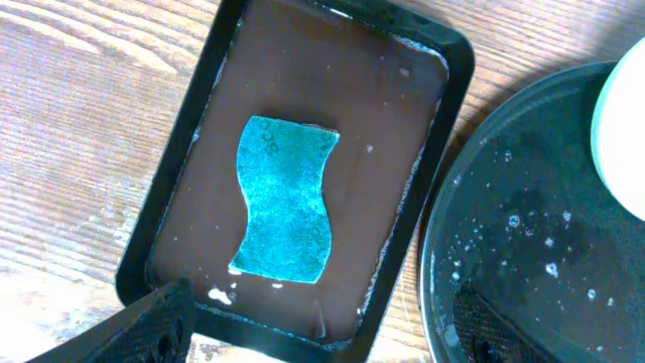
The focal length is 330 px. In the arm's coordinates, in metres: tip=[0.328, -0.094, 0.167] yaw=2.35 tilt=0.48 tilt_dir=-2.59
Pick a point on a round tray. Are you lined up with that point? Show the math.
Round tray: pixel (533, 222)
Spot straight below the gripper: (299, 225)
Gap right in the image: about 0.204 m
Gap up in the image: about 0.002 m
Image right, in the arm's axes = (cos(yaw), sin(yaw)) = (cos(2.35), sin(2.35)) = (-0.703, 0.711)
Image up, in the arm's axes = (-sin(yaw), cos(yaw)) = (-0.711, -0.703)
Move = gap right * image right + gap up * image up = 0.204 * (-0.703, 0.711) + 0.002 * (-0.711, -0.703) = (-0.145, 0.144) m
New position = tip + move = (0.328, -0.094) + (-0.145, 0.144) = (0.183, 0.050) m
Length of the move = sqrt((-0.145)^2 + 0.144^2) = 0.204 m
Lined up (within 0.02 m)? 0.204 >= 0.02, so no
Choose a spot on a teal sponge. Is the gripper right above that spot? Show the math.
Teal sponge: pixel (287, 202)
Spot straight below the gripper: (299, 225)
Gap right in the image: about -0.009 m
Gap up in the image: about 0.019 m
Image right, in the arm's axes = (cos(yaw), sin(yaw)) = (cos(2.35), sin(2.35)) = (-0.703, 0.711)
Image up, in the arm's axes = (-sin(yaw), cos(yaw)) = (-0.711, -0.703)
Move = gap right * image right + gap up * image up = -0.009 * (-0.703, 0.711) + 0.019 * (-0.711, -0.703) = (-0.007, -0.020) m
New position = tip + move = (0.328, -0.094) + (-0.007, -0.020) = (0.321, -0.114) m
Length of the move = sqrt((-0.007)^2 + (-0.020)^2) = 0.021 m
Lined up (within 0.02 m)? 0.021 >= 0.02, so no
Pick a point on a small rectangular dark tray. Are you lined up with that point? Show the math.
Small rectangular dark tray: pixel (404, 120)
Spot straight below the gripper: (299, 225)
Gap right in the image: about 0.086 m
Gap up in the image: about 0.087 m
Image right, in the arm's axes = (cos(yaw), sin(yaw)) = (cos(2.35), sin(2.35)) = (-0.703, 0.711)
Image up, in the arm's axes = (-sin(yaw), cos(yaw)) = (-0.711, -0.703)
Move = gap right * image right + gap up * image up = 0.086 * (-0.703, 0.711) + 0.087 * (-0.711, -0.703) = (-0.122, 0.000) m
New position = tip + move = (0.328, -0.094) + (-0.122, 0.000) = (0.206, -0.094) m
Length of the move = sqrt((-0.122)^2 + 0.000^2) = 0.122 m
Lined up (within 0.02 m)? 0.122 >= 0.02, so no
